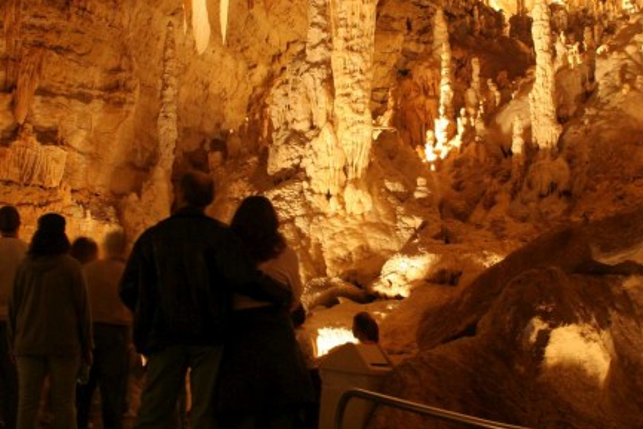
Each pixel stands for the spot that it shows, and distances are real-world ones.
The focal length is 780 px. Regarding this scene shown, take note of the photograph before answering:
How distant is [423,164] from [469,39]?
6.91 metres

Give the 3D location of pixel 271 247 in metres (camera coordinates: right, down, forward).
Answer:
(-0.22, 0.15, 3.58)

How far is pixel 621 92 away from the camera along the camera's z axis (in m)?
15.8

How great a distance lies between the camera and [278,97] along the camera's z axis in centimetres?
1540

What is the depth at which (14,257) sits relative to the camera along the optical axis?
193 inches

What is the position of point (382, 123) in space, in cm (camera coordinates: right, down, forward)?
(145, -215, 1851)

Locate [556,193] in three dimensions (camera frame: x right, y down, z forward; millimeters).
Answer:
(4601, -405, 15014)

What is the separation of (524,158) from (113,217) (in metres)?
8.54

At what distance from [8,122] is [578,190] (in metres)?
11.1

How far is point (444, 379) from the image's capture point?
16.8 ft

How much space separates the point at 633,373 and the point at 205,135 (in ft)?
45.1

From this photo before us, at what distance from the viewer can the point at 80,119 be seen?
53.6ft

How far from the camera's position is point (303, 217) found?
13998mm

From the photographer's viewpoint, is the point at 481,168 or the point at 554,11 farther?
the point at 554,11

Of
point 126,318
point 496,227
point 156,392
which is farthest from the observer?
point 496,227

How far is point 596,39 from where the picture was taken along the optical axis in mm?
19155

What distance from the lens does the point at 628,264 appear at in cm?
853

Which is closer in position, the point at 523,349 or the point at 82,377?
the point at 82,377

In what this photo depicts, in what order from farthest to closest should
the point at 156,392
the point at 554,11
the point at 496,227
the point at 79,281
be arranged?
the point at 554,11, the point at 496,227, the point at 79,281, the point at 156,392

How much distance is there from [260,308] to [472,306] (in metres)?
5.75

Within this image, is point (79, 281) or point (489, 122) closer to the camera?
point (79, 281)

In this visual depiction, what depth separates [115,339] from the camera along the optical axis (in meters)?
5.49

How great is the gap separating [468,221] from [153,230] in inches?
490
